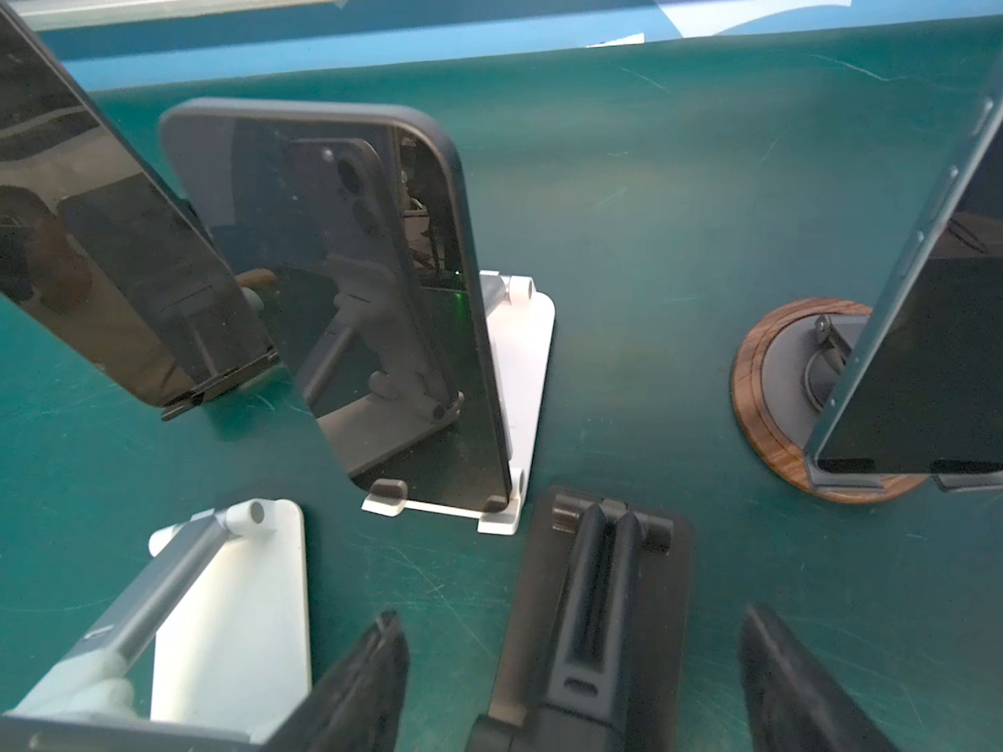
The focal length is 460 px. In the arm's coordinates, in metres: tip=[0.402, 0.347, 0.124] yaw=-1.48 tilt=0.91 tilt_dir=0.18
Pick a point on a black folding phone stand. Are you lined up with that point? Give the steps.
Black folding phone stand: pixel (570, 742)
Going straight down, the gripper lands at: (575, 625)
Gap right in the image ≈ 0.000 m
Gap up in the image ≈ -0.022 m
Image right, in the arm's axes = (cos(yaw), sin(yaw)) = (cos(-1.48), sin(-1.48)) = (0.091, -0.996)
Image up, in the arm's axes = (-sin(yaw), cos(yaw)) = (0.996, 0.091)
Move = gap right × image right + gap up × image up = 0.000 × (0.091, -0.996) + (-0.022) × (0.996, 0.091) = (-0.022, -0.002) m
Target = tip + move = (0.402, 0.347) + (-0.022, -0.002) = (0.380, 0.345) m
Distance to move = √((-0.022)² + (-0.002)²) = 0.022 m
Lined up (within 0.02 m)? 0.022 ≥ 0.02, so no
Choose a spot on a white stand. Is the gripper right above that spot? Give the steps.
White stand: pixel (521, 311)
Going straight down, the gripper lands at: (575, 625)
Gap right in the image ≈ -0.029 m
Gap up in the image ≈ 0.133 m
Image right, in the arm's axes = (cos(yaw), sin(yaw)) = (cos(-1.48), sin(-1.48)) = (0.091, -0.996)
Image up, in the arm's axes = (-sin(yaw), cos(yaw)) = (0.996, 0.091)
Move = gap right × image right + gap up × image up = -0.029 × (0.091, -0.996) + 0.133 × (0.996, 0.091) = (0.130, 0.041) m
Target = tip + move = (0.402, 0.347) + (0.130, 0.041) = (0.532, 0.388) m
Distance to move = √(0.130² + 0.041²) = 0.136 m
Lined up (within 0.02 m)? 0.136 ≥ 0.02, so no
